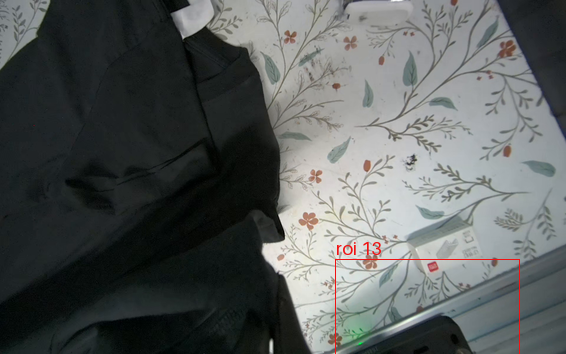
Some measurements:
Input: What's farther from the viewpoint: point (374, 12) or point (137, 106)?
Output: point (137, 106)
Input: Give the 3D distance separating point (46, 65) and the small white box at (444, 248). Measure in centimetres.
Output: around 45.6 cm
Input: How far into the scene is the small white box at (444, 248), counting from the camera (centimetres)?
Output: around 19.2 cm
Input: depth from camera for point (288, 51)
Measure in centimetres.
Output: around 21.1 cm
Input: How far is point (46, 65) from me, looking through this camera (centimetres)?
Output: around 21.9 cm
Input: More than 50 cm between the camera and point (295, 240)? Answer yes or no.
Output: no
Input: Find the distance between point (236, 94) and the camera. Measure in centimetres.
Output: around 21.1 cm
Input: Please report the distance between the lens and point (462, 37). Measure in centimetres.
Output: around 19.4 cm
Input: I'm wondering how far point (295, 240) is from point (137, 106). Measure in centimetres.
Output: around 22.1 cm
